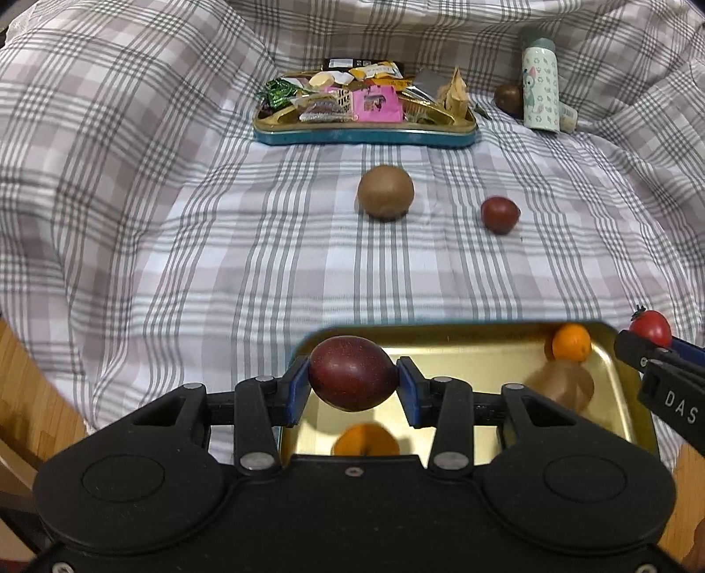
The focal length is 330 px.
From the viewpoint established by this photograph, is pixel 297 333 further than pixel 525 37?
No

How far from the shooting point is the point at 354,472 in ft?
0.193

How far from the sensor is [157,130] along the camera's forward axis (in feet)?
1.034

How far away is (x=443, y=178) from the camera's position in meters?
0.358

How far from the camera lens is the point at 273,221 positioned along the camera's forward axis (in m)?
0.314

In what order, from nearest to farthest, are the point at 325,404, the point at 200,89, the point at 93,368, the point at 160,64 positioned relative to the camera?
the point at 325,404 < the point at 93,368 < the point at 160,64 < the point at 200,89

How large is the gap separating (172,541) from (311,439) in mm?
201

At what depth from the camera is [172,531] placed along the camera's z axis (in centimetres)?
3.6

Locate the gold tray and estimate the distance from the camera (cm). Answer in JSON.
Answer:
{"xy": [617, 379], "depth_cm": 23.4}

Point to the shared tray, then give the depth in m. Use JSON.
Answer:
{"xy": [603, 356], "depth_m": 0.251}

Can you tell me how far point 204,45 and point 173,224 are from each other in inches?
11.18

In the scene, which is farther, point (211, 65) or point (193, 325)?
point (211, 65)

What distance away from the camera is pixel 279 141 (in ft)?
1.277

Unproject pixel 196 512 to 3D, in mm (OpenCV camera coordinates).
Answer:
(-27, 39, 42)

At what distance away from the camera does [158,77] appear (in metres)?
0.290

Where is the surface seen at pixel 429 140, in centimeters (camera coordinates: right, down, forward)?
(9.4, -18.7, 38.4)

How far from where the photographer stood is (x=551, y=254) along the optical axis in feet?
0.978

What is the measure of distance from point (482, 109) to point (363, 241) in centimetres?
38.0

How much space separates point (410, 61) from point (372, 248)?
416mm
